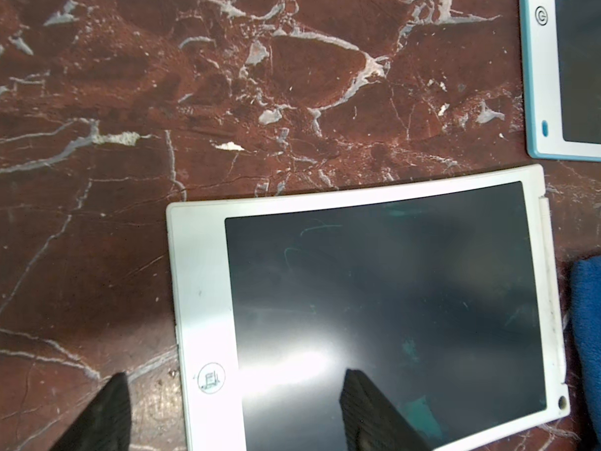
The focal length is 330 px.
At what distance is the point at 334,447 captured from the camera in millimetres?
194

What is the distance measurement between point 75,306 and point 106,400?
0.08 m

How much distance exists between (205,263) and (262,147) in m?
0.06

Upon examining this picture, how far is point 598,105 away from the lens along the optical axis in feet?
0.95

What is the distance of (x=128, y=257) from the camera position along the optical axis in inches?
5.60

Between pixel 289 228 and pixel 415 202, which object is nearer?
pixel 289 228

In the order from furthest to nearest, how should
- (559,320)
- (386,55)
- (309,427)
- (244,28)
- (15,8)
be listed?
1. (559,320)
2. (386,55)
3. (309,427)
4. (244,28)
5. (15,8)

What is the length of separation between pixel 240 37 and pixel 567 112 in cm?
24.4

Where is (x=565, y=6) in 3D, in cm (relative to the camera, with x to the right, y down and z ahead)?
(18.9, -15.2, 27.4)

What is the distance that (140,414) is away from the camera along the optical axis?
14.7 cm

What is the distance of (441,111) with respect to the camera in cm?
22.7

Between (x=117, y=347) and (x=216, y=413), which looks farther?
(x=216, y=413)

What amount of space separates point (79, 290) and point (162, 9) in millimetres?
129

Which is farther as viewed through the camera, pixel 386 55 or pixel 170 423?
pixel 386 55

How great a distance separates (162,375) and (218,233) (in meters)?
0.07

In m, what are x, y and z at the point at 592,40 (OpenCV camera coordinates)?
(0.215, -0.132, 0.288)

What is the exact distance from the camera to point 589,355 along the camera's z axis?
0.28 meters

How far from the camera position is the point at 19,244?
0.12 m

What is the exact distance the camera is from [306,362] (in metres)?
0.18

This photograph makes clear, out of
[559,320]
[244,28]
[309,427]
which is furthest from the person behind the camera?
[559,320]

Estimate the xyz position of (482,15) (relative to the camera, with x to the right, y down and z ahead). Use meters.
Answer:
(0.120, -0.134, 0.243)

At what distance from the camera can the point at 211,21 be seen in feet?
0.51

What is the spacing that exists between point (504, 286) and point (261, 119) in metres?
0.19
